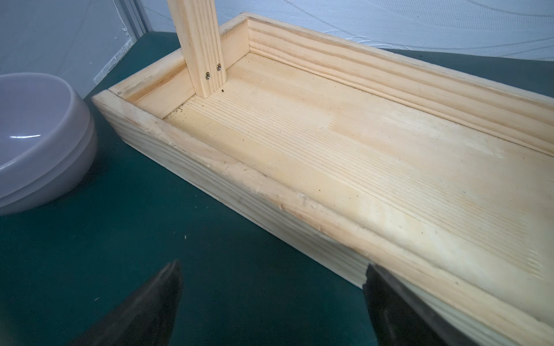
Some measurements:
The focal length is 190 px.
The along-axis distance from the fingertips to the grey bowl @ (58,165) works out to 6.3 centimeters.
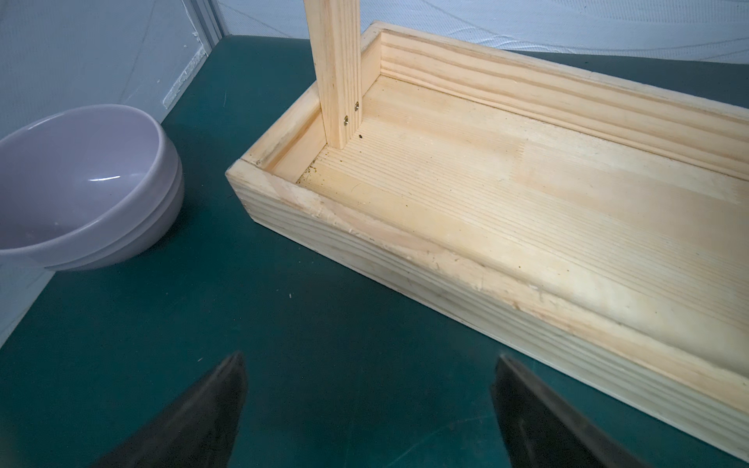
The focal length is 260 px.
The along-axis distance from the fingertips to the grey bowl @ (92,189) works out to 13.8 centimeters.
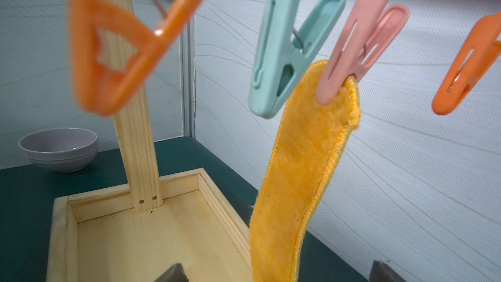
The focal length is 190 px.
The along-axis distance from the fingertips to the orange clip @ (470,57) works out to 8.3 centimeters.
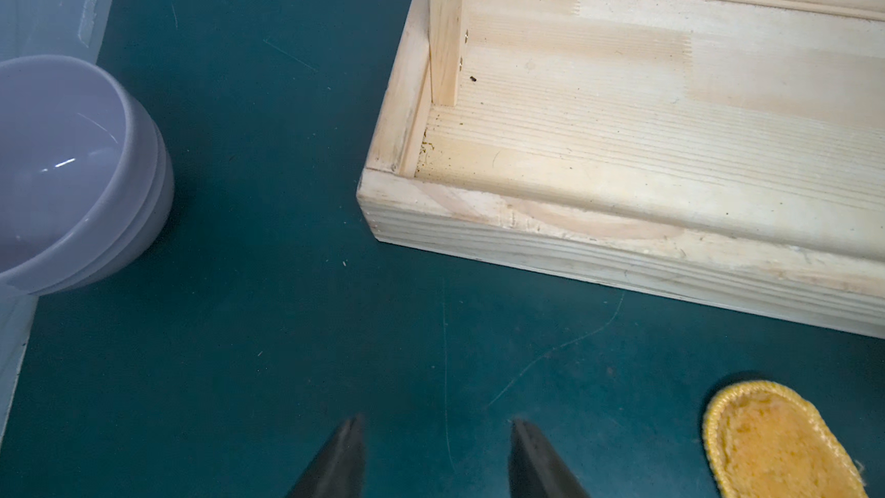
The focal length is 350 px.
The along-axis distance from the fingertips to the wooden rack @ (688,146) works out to 16.1 centimeters.
